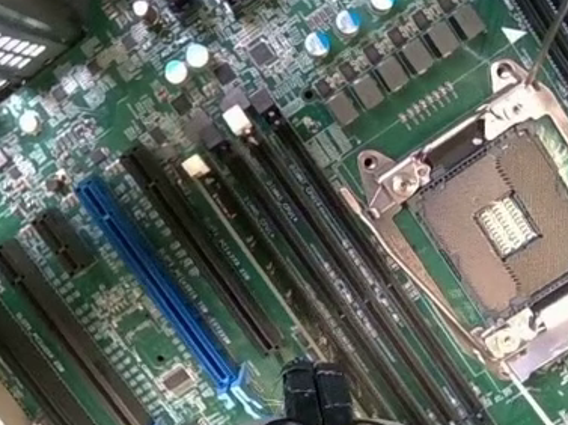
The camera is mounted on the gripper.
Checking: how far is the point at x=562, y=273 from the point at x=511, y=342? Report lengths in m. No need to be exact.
approx 0.03 m
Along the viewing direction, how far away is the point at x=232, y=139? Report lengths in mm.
Looks like 210 mm.
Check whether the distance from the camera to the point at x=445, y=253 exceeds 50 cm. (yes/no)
no
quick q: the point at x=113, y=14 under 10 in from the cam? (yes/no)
yes
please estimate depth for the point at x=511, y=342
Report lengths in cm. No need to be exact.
I'd say 22 cm.
